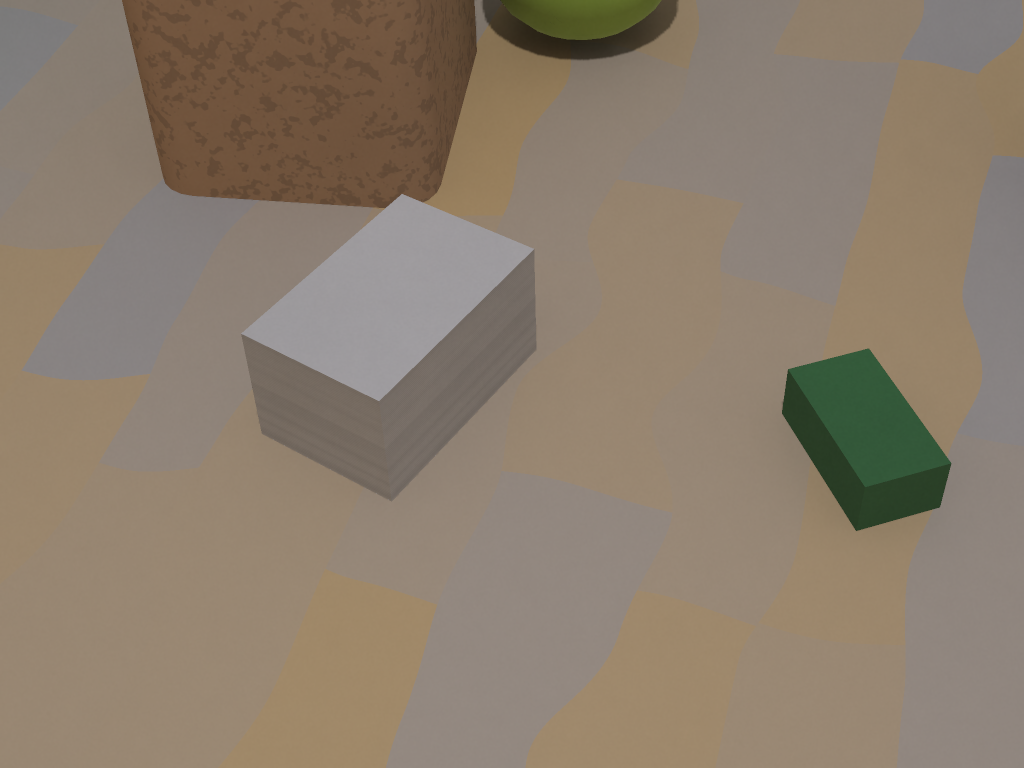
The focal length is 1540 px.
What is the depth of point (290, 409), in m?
0.350
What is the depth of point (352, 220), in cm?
42.1
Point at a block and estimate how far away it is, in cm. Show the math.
Location: (393, 344)
Endpoints: (288, 447), (493, 232)
Span in pixels = √((493 - 288)² + (447 - 232)²) = 297 px
True span ≈ 7.0 cm
Depth = focal length · true span / span in pixels = 1540 · 7.0 / 297 = 36.3 cm
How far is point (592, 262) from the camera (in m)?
0.406
